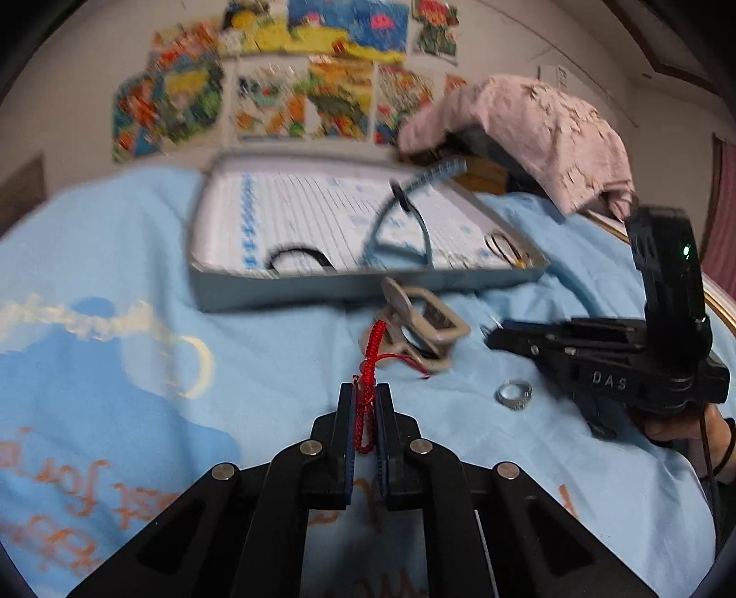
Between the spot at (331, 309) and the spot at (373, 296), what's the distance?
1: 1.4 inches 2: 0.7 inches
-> 1
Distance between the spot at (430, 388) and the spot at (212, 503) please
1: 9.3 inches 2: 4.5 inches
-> 2
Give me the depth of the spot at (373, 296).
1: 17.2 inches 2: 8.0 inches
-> 2
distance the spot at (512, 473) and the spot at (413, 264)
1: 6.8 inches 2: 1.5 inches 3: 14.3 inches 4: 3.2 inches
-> 1
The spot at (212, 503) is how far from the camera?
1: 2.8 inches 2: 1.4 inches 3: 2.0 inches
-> 3
